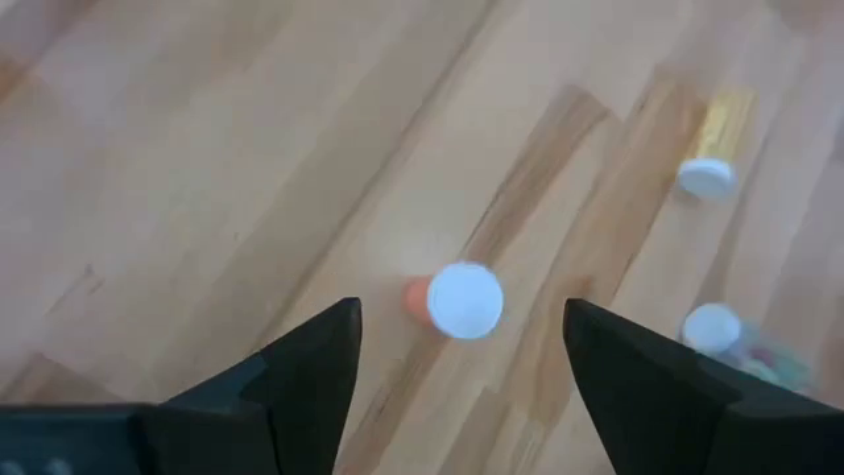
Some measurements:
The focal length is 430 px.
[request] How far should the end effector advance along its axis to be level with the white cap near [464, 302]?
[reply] 3 cm
